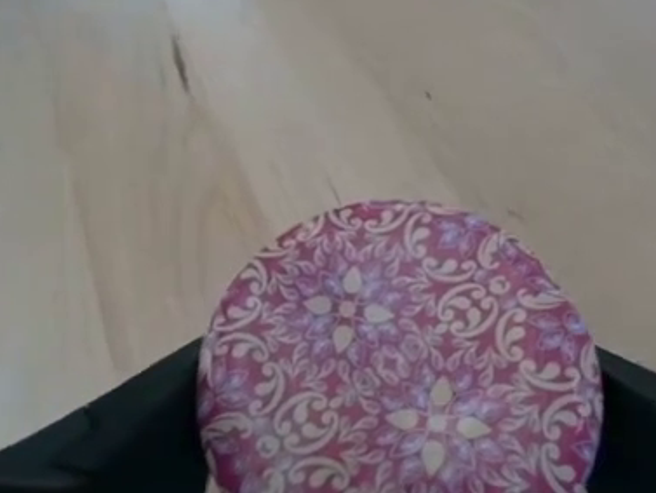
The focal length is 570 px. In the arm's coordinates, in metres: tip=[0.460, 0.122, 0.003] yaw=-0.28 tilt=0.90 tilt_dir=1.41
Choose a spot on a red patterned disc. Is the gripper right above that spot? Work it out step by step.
Red patterned disc: pixel (401, 399)
Going straight down, the gripper lands at: (397, 364)
Error right in the picture ≈ 0.002 m
Error up in the picture ≈ -0.014 m
Picture right, in the arm's axes = (cos(yaw), sin(yaw)) = (cos(-0.28), sin(-0.28)) = (0.961, -0.276)
Picture up, in the arm's axes = (-sin(yaw), cos(yaw)) = (0.276, 0.961)
Move = error right × picture right + error up × picture up = 0.002 × (0.961, -0.276) + (-0.014) × (0.276, 0.961) = (-0.002, -0.014) m
New position = tip + move = (0.460, 0.122) + (-0.002, -0.014) = (0.458, 0.108) m
Length of the move = √((-0.002)² + (-0.014)²) = 0.014 m
Lined up (within 0.02 m)? 0.014 < 0.02, so yes
